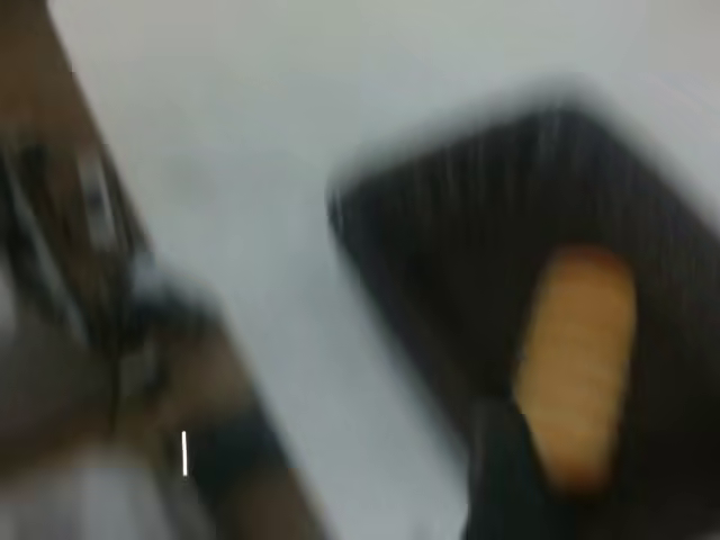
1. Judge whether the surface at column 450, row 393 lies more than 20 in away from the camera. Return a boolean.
False
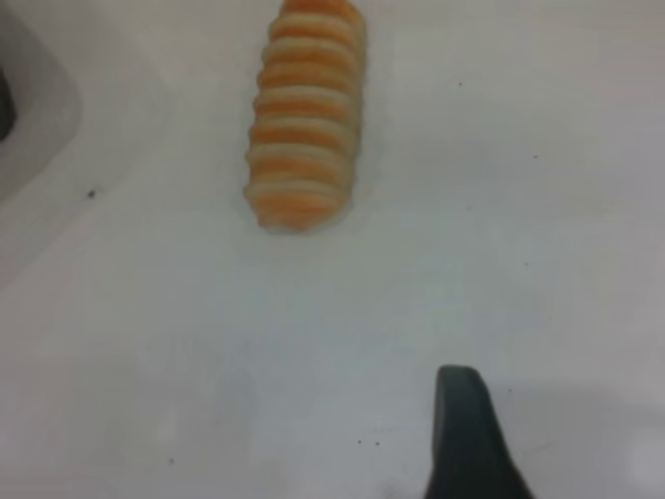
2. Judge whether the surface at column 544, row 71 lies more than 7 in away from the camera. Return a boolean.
True
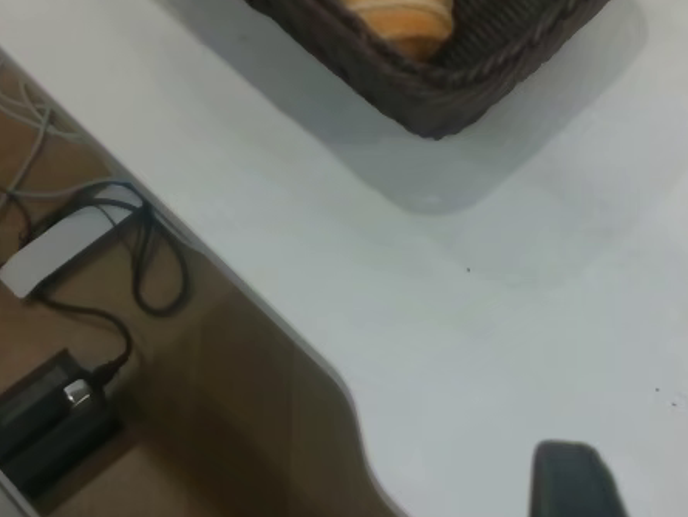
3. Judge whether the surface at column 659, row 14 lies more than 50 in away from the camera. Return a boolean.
False
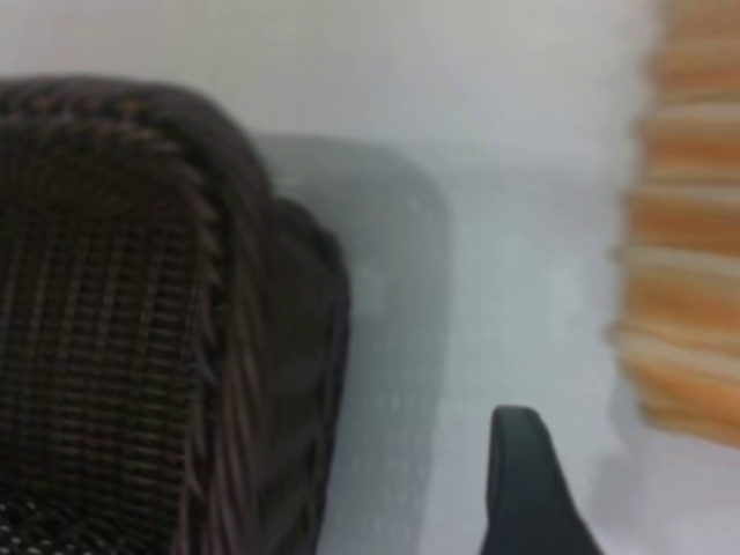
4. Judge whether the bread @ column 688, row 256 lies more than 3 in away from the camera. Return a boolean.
True
